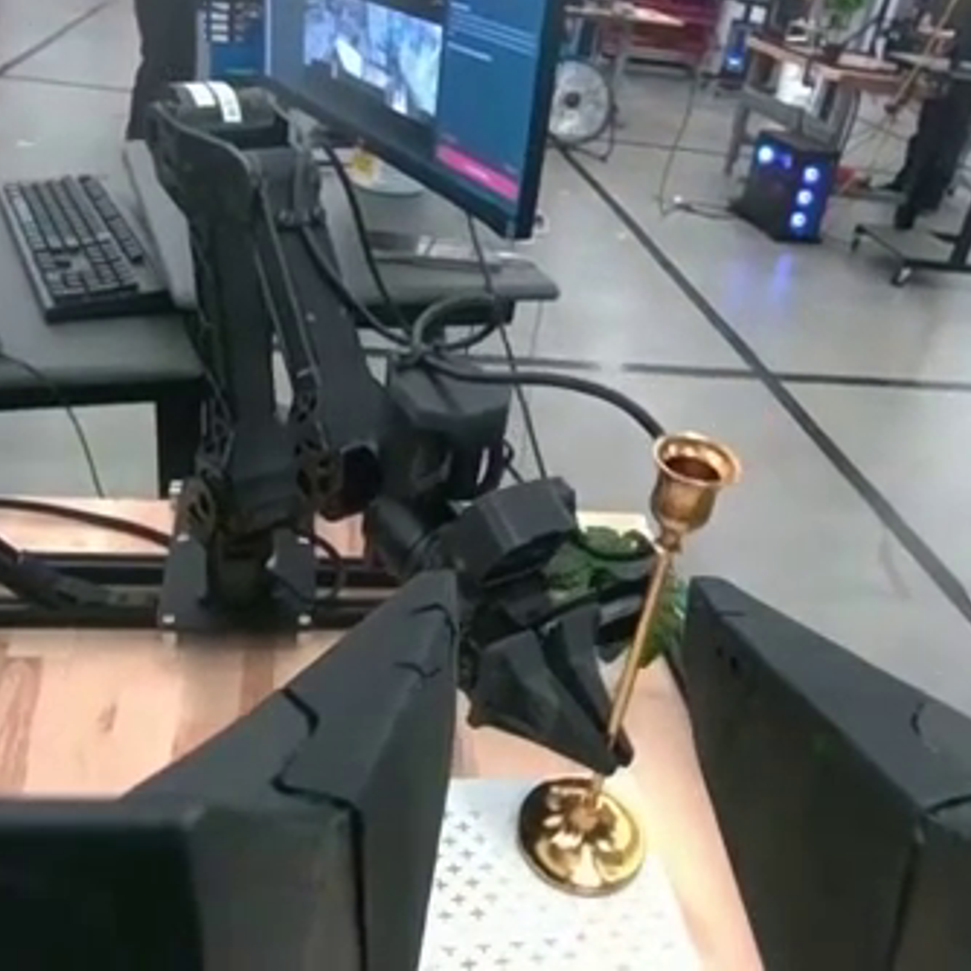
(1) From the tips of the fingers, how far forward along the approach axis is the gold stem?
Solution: 28.9 centimetres.
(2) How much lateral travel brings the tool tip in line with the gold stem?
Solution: 5.5 centimetres to the right, more or less.
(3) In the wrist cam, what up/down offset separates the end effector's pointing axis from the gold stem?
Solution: Looks like 22.1 centimetres down.
